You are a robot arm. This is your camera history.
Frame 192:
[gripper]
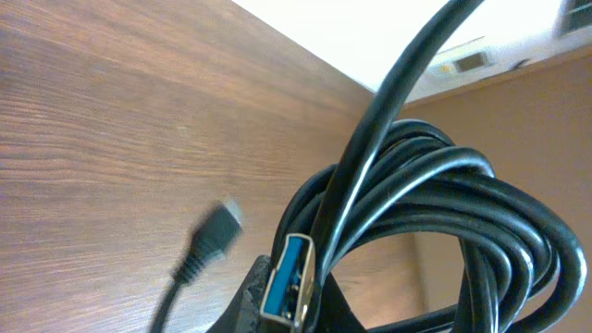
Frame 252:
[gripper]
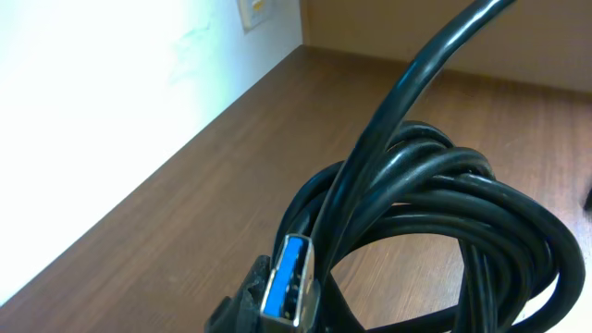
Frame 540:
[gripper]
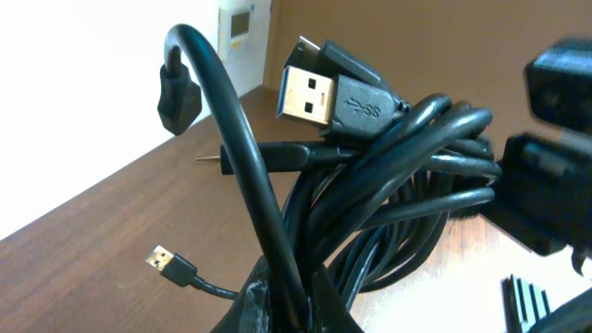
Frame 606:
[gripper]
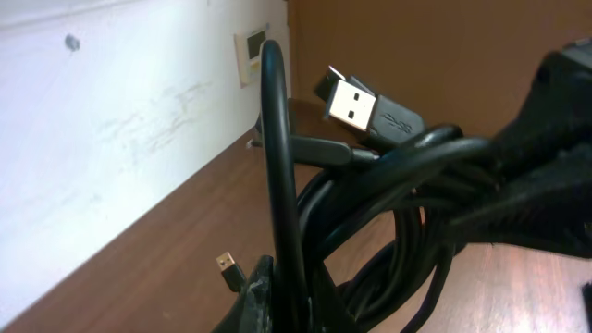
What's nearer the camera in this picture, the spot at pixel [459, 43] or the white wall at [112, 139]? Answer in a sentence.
Out of the spot at pixel [459, 43] and the white wall at [112, 139], closest to the camera is the white wall at [112, 139].
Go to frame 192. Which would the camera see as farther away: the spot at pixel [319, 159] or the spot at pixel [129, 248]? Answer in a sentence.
For the spot at pixel [319, 159] versus the spot at pixel [129, 248], the deeper object is the spot at pixel [319, 159].
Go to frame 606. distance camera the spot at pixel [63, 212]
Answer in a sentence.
The distance between the camera and the spot at pixel [63, 212] comes out to 46.8 centimetres.
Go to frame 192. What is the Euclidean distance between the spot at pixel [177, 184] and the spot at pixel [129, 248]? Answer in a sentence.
The actual distance between the spot at pixel [177, 184] and the spot at pixel [129, 248] is close to 7.1 centimetres.
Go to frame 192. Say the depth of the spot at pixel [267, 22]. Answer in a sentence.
The distance from the camera to the spot at pixel [267, 22] is 45.7 centimetres.
